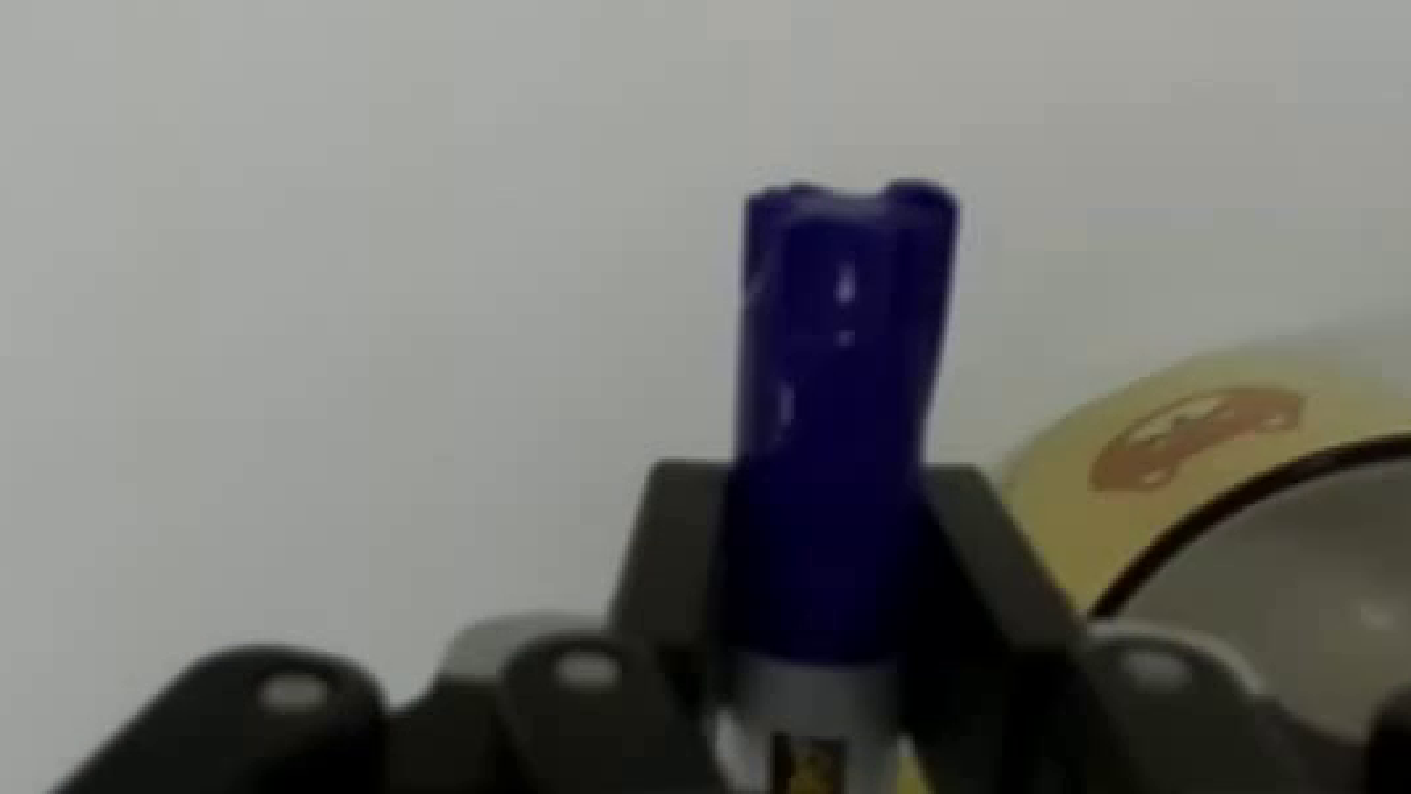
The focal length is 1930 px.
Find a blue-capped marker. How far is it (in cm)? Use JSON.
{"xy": [845, 254], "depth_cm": 15.1}
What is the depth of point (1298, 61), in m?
0.299
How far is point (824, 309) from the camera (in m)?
0.152
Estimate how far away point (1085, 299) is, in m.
0.309
